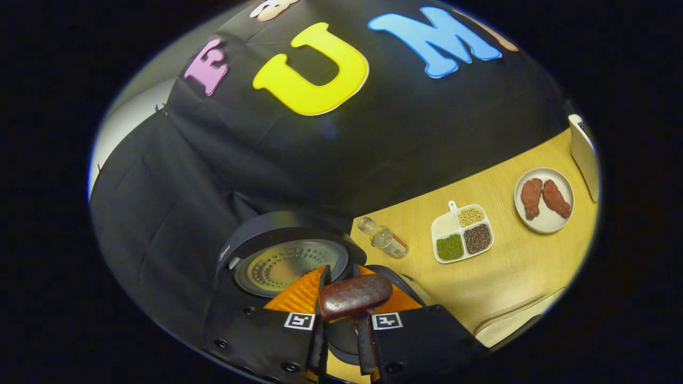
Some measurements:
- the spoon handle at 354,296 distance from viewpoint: 8.4 centimeters.
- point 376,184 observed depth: 59.8 centimeters.
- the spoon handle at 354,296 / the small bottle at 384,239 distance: 34.7 centimeters.
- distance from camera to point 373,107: 40.9 centimeters.
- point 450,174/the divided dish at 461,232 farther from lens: Point 450,174.
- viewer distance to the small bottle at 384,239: 41.0 centimeters.
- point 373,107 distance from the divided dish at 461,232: 45.2 centimeters.
